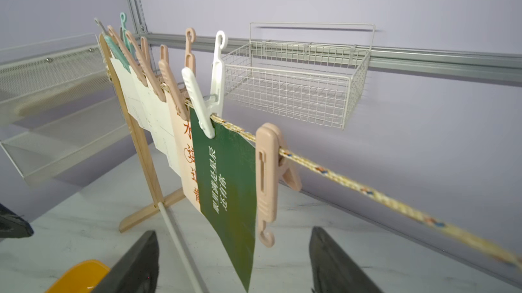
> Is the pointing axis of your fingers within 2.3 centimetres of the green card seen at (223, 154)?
yes
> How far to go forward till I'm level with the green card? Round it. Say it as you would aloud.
seven centimetres
